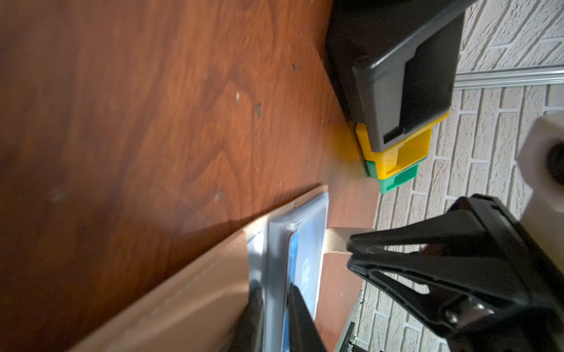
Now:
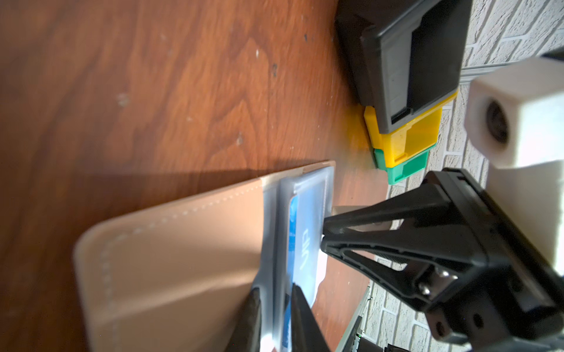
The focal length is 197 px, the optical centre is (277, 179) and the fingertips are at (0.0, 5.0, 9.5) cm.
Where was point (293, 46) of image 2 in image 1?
[280, 79]
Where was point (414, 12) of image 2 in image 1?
[407, 45]
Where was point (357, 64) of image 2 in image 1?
[348, 86]
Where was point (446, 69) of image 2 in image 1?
[439, 89]
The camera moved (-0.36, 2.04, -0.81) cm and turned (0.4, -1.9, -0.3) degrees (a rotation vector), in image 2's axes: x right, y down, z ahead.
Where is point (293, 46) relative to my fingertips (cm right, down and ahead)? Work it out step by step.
In image 1: (280, 79)
Lens distortion: small
Without the rotation = (280, 79) rotated by (-0.4, 1.9, 0.3) degrees = (287, 81)
Disparity in y = 81 − 46 = 35 px
Pixels from centre = 81 − 179 = -98 px
Depth = (focal length × move down − pixels from centre × move ahead) / disparity = (197 × 2.04 − (-98) × (-0.81)) / 35 = (401.88 − 79.38) / 35 = 322.5 / 35 = 9.2 cm
Right of the camera ≈ 0.7 cm
Down from the camera ≈ -5.9 cm
Offset = (right, down, depth) − fingertips = (0.7, -5.9, 9.2) − (0.0, 5.0, 9.5) = (0.7, -10.9, -0.3) cm
If I closed now, would that point be between the fingertips? no
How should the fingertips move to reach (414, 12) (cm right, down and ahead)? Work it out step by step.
In image 1: (407, 45)
Lens distortion: small, but non-square pixels can throw off triangulation
Depth ≈ 10.1 cm
Right of the camera ≈ 7.0 cm
Down from the camera ≈ -8.1 cm
Offset = (right, down, depth) − fingertips = (7.0, -8.1, 10.1) − (0.0, 5.0, 9.5) = (7.0, -13.1, 0.6) cm
If I closed now, would that point be between the fingertips? no
